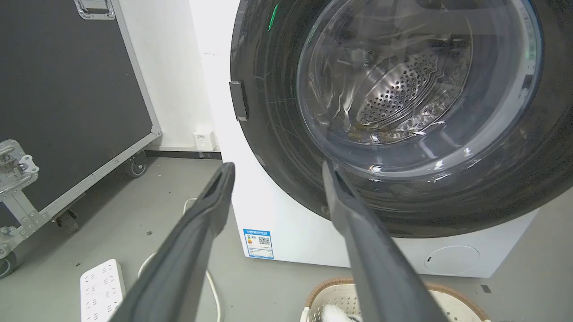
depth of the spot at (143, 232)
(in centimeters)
The depth is 73.0 cm.
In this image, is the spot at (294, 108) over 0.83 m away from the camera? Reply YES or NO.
NO.
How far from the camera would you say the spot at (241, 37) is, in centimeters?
About 28.9 cm from the camera.
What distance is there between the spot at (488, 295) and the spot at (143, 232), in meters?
That's roughly 0.991 m.
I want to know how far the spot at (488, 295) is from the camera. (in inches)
Maybe 19.3 in.
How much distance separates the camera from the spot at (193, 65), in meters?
It's 0.905 m away.
